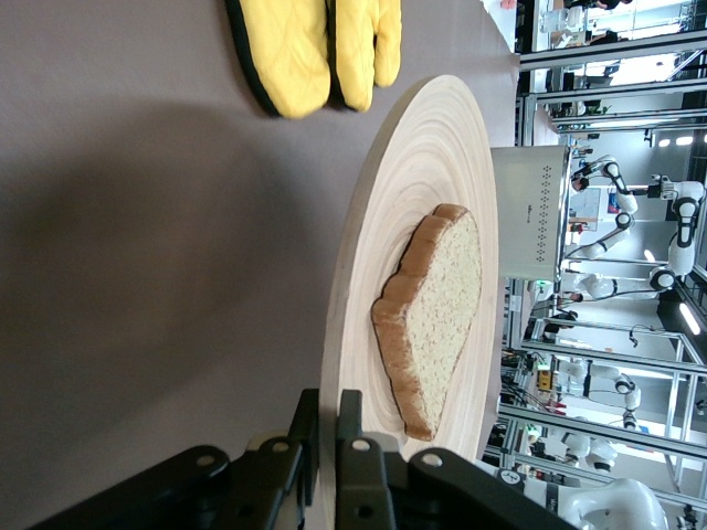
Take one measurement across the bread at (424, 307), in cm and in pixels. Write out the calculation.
True size ~ 11.5 cm
Endpoints: (395, 397), (458, 206)
Size in pixels = sqrt((458 - 395)**2 + (397 - 206)**2) = 201 px
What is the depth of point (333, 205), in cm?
37.4
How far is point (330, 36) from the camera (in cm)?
31.9
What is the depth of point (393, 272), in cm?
22.1
